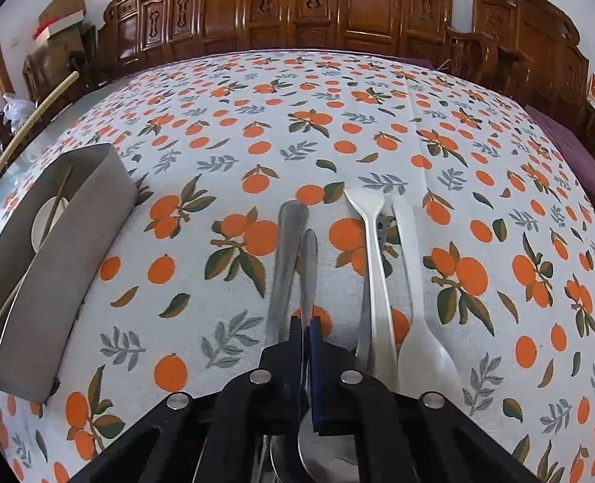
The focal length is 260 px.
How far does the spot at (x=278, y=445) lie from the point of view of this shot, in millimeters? 91 millimeters
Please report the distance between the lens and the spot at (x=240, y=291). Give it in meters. 0.143 meters
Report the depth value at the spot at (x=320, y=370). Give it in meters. 0.082 meters
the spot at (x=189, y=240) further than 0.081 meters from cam yes
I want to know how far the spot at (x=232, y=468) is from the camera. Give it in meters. 0.041 meters
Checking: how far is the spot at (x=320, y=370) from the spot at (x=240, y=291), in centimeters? 7.5 centimeters
